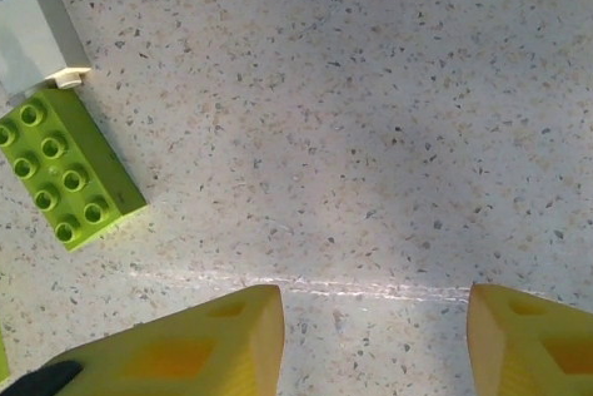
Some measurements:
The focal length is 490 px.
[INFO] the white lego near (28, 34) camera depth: 0.204 m.
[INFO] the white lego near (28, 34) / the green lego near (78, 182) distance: 0.066 m.
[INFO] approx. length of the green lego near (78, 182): 0.061 m.
